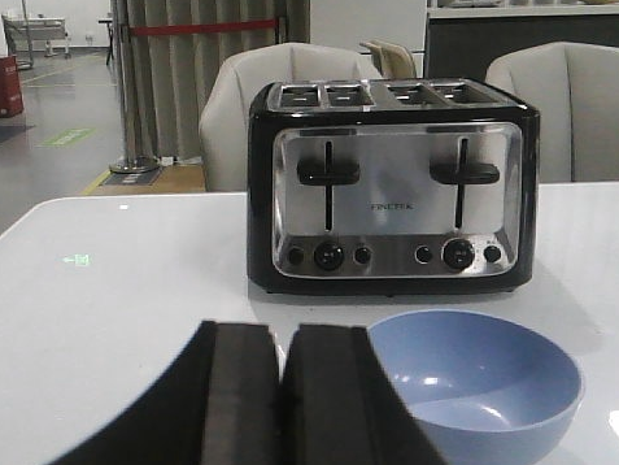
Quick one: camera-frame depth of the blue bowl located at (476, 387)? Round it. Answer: approx. 0.44 m
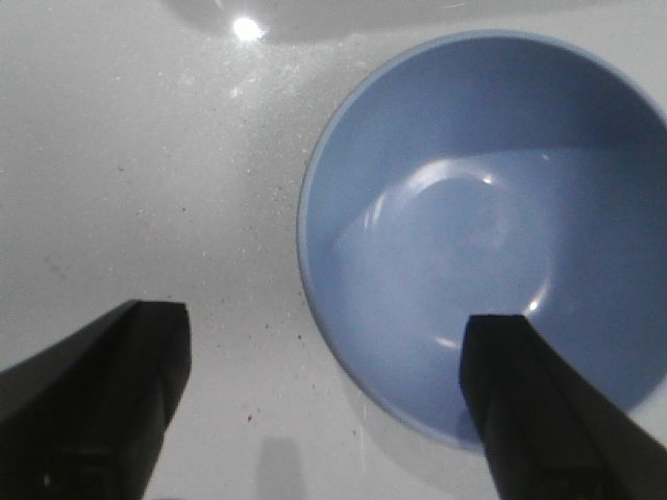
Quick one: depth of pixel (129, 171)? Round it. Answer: approx. 0.22 m
